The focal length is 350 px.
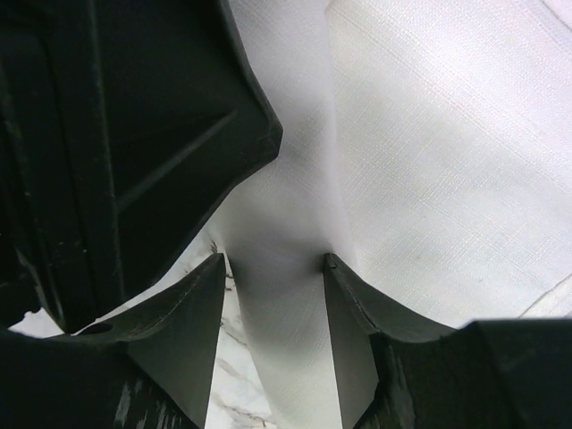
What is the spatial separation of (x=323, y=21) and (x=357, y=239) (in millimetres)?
92

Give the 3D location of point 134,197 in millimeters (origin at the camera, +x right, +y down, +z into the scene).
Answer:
(-28, -4, 64)

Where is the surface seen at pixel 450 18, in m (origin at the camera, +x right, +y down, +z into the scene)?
(0.060, -0.074, 0.129)

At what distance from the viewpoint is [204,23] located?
65mm

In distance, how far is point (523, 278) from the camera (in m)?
0.17

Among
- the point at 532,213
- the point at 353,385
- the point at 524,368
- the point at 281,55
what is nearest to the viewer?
the point at 524,368

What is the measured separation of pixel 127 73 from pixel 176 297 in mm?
61

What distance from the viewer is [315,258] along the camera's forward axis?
162mm

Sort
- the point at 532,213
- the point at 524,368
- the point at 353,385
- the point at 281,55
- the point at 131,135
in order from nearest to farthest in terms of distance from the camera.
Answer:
the point at 524,368 < the point at 131,135 < the point at 353,385 < the point at 281,55 < the point at 532,213

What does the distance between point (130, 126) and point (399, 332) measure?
63 mm

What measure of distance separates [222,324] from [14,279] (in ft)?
0.48

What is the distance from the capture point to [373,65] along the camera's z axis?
13.7cm

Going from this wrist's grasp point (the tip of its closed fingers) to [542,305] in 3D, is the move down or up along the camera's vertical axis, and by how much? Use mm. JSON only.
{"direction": "down", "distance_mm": 25}

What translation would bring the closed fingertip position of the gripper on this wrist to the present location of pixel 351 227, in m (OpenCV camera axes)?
(0.035, -0.015, 0.014)

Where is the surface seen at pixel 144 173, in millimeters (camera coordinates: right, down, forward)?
(-25, -7, 60)

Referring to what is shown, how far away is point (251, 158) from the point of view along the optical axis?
0.11 m

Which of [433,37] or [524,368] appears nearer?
[524,368]

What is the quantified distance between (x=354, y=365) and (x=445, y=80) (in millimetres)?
114

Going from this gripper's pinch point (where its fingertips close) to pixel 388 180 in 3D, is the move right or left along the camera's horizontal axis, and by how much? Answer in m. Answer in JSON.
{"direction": "right", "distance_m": 0.050}

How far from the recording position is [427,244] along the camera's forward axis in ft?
0.54

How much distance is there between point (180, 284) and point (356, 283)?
0.05m

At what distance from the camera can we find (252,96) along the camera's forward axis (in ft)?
0.30

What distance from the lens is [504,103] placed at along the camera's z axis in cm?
14.0

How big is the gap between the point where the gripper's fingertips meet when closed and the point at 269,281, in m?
0.02

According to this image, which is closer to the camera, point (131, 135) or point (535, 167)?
point (131, 135)

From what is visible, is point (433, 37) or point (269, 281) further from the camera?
point (269, 281)

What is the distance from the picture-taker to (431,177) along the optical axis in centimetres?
15.3
